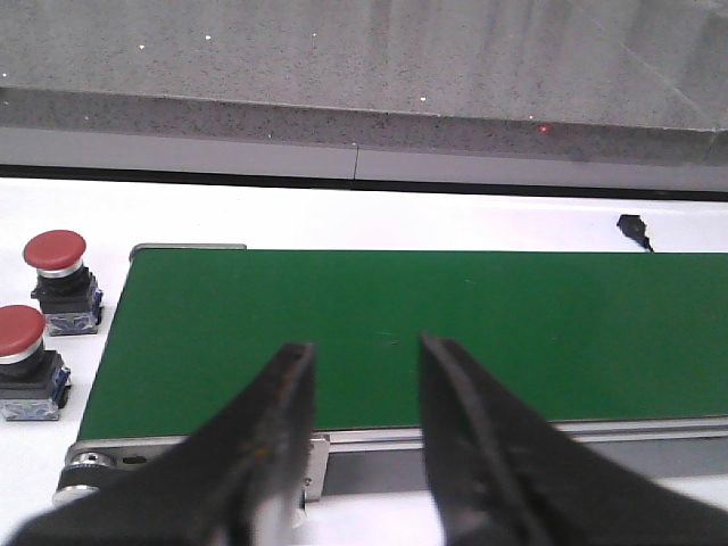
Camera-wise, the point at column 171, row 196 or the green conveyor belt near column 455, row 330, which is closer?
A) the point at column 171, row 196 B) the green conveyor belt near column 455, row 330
B
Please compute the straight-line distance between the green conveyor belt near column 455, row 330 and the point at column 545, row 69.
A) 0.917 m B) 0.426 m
B
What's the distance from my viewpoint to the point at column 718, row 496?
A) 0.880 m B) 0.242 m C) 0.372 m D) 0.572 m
C
